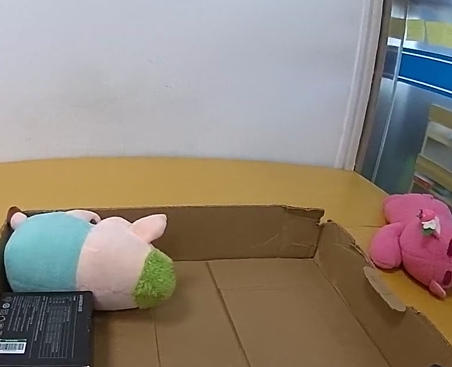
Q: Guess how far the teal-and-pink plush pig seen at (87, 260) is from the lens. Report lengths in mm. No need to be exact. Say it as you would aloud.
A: three hundred twenty-six millimetres
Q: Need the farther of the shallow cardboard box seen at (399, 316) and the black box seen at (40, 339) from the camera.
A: the shallow cardboard box
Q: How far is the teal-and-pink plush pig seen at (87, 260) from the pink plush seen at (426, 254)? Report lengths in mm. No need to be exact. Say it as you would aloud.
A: four hundred eighty-eight millimetres
